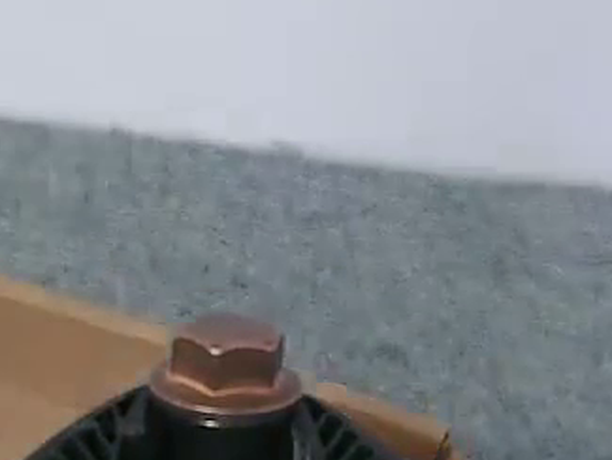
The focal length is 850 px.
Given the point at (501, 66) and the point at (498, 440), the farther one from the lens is the point at (501, 66).
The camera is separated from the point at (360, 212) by 0.362 meters.
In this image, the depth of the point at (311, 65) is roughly 0.358 meters.
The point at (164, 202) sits 0.357 meters from the camera.
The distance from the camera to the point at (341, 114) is 0.374 meters.
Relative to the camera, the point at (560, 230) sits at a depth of 0.365 meters.
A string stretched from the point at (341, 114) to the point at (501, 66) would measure 0.069 meters.
